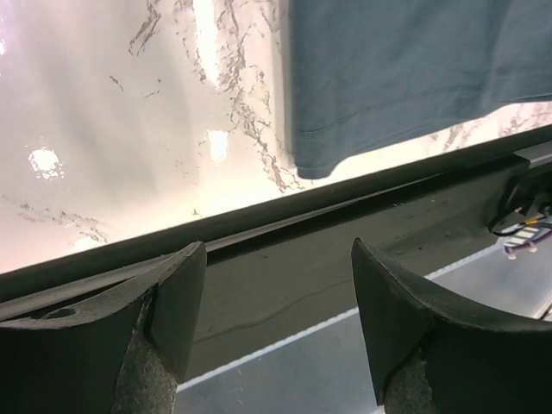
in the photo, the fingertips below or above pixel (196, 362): above
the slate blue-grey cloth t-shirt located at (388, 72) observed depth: 8 inches
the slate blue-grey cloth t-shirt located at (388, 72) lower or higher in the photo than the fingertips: higher
